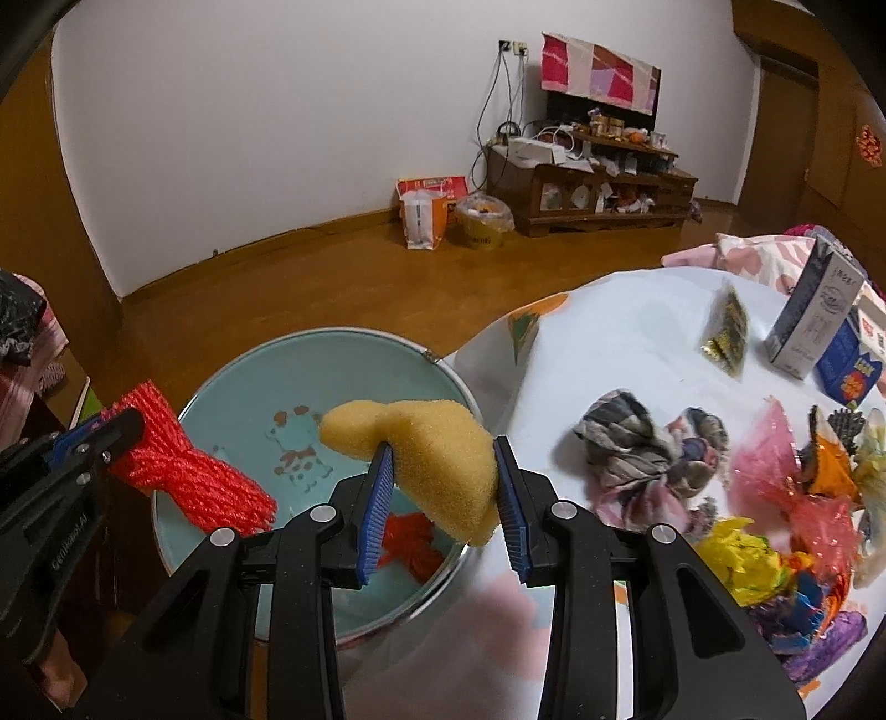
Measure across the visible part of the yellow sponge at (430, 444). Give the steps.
Actual size ≈ 3.5 cm
Edge pixels: (400, 486), (460, 405)
Apparent size = √((460 − 400)² + (486 − 405)²) = 101 px
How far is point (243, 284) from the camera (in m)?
1.478
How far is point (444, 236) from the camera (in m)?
1.623
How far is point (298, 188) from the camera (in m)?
1.538
